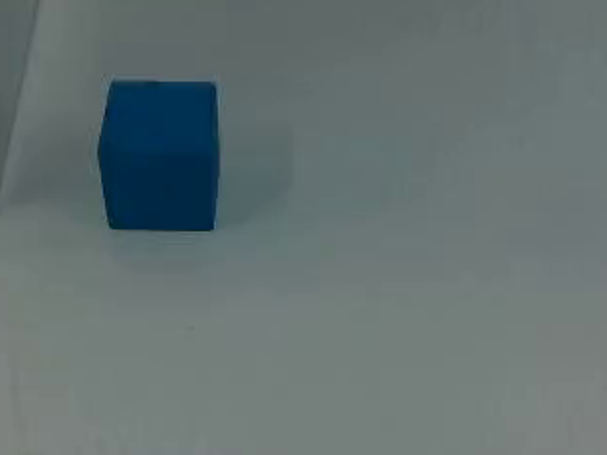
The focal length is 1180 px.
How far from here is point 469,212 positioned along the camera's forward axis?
1.878 ft

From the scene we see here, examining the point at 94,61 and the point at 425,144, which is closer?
the point at 425,144

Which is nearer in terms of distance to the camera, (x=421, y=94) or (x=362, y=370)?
(x=362, y=370)

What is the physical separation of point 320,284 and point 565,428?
12.6 cm

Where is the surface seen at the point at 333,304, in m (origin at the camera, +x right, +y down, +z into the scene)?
(0.014, 0.034, 0.530)

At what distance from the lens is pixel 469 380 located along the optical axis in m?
0.500

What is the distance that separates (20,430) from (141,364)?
59mm

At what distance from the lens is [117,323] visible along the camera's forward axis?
0.519 meters

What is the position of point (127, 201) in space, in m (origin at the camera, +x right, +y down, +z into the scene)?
(-0.081, -0.012, 0.548)

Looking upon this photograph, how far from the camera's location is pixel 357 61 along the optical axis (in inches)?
25.84

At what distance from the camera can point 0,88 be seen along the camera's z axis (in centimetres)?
58.3

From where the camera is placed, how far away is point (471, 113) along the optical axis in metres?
0.625

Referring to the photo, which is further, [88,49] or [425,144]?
[88,49]

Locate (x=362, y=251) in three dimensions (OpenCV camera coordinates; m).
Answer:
(0.028, 0.011, 0.553)

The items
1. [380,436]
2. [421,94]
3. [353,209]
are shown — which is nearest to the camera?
[380,436]

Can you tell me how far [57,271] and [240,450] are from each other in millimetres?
132

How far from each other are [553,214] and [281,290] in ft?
0.451

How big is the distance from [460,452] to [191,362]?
120mm

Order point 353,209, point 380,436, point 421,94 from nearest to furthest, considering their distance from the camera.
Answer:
point 380,436 < point 353,209 < point 421,94

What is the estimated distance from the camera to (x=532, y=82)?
0.644 m

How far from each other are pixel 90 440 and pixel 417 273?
16.9cm

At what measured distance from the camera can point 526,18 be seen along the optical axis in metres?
0.684

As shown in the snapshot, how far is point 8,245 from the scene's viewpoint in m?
0.553
